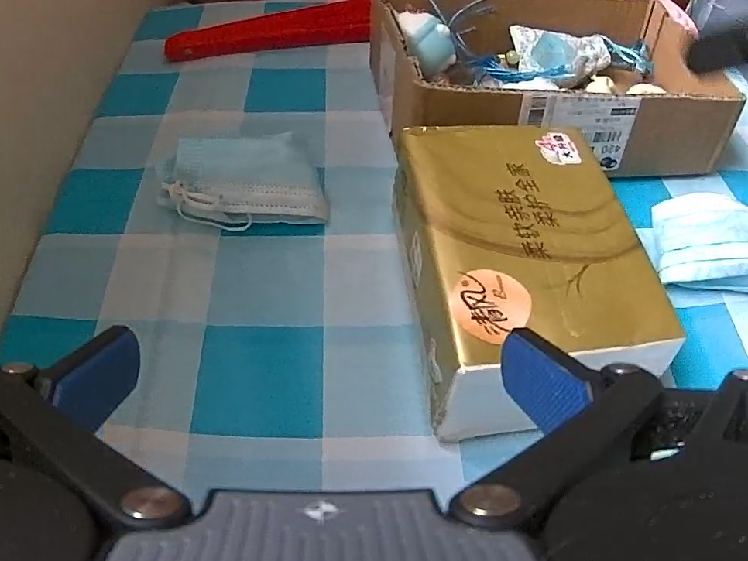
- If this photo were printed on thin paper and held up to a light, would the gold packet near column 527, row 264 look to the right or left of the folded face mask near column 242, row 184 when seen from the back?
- left
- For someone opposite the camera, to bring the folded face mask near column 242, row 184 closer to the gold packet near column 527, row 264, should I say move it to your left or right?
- left
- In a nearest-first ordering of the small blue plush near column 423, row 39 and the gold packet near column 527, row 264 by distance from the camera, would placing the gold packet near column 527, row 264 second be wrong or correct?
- wrong
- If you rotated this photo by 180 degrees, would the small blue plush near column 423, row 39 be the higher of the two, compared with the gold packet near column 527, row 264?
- no
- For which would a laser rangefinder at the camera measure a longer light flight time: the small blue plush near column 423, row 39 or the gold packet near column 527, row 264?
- the small blue plush
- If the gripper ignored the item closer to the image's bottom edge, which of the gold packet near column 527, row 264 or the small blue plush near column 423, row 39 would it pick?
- the small blue plush
